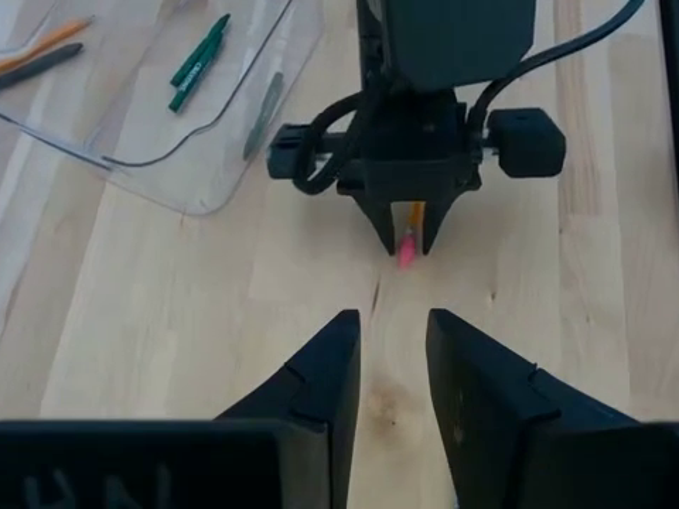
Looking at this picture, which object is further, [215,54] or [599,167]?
[215,54]

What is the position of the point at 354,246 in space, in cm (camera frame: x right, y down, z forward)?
(1.2, -0.6, 36.3)

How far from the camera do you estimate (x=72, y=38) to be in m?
0.453

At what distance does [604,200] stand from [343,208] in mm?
210

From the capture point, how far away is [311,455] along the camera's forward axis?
2.17 inches

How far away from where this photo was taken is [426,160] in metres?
0.237

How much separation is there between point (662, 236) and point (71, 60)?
0.546 metres

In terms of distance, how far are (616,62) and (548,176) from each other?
20.2 centimetres

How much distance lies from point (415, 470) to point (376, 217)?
177 mm

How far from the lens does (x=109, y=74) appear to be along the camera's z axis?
43.5 centimetres

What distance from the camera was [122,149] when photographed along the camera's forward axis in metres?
0.408

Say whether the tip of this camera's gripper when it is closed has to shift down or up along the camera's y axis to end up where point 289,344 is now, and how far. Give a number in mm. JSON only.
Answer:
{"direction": "down", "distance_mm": 47}

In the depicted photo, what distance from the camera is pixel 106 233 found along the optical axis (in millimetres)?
383

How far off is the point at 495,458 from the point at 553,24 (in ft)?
1.508

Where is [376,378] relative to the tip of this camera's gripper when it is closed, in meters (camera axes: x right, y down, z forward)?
(0.014, 0.069, 0.221)

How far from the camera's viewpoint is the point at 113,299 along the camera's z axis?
36.5cm

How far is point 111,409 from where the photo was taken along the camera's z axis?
337mm

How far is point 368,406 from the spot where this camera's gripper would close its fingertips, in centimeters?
23.3

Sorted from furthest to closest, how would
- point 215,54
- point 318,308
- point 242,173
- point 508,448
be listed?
point 215,54
point 242,173
point 318,308
point 508,448

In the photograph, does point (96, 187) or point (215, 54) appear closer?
point (96, 187)

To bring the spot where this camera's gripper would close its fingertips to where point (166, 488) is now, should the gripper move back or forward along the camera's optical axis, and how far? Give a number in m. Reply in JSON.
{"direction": "back", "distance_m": 0.072}

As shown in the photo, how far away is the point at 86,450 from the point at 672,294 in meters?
0.402

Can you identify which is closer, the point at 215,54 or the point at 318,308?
the point at 318,308

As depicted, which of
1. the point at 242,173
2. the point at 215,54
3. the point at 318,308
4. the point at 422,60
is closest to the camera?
the point at 422,60

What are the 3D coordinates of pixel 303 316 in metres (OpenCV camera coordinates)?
(-0.027, 0.047, 0.349)

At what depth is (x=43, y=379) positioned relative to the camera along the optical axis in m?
0.348

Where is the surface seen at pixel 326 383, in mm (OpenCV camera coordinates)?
(-2, 20, 71)
